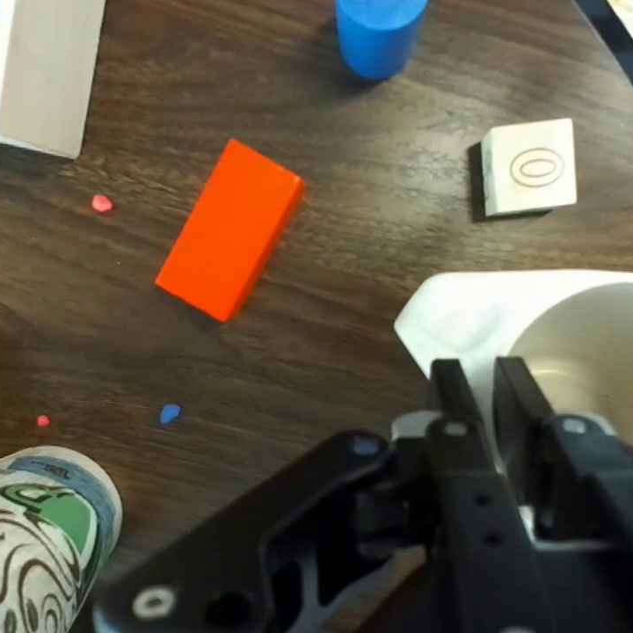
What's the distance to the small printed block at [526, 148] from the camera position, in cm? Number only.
23.0

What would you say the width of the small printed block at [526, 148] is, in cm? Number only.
3.2

